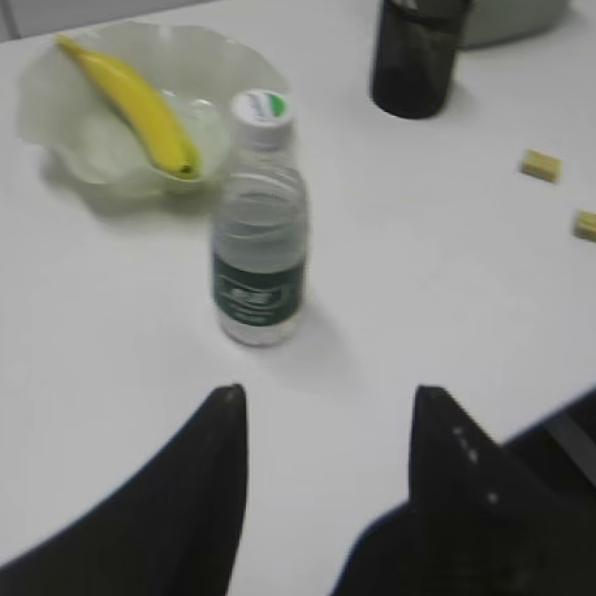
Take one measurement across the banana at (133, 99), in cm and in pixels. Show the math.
Real size ≈ 3.4 cm
Opposite edges: (120, 111), (151, 85)
Apparent size = √((151 - 120)² + (111 - 85)²) = 40 px
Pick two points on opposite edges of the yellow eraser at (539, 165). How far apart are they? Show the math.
Real size ≈ 3.0 cm
Opposite edges: (523, 160), (558, 171)
Apparent size = √((558 - 523)² + (171 - 160)²) = 37 px
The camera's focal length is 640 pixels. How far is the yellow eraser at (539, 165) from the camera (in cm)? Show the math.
Depth = focal length × real size / apparent size = 640 × 3.0 / 37 = 51.9 cm
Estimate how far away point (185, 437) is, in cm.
9.6
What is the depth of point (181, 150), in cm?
46.6
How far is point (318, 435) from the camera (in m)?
0.381
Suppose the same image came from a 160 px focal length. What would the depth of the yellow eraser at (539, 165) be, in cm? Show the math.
Depth = focal length × real size / apparent size = 160 × 3.0 / 37 = 13.0 cm
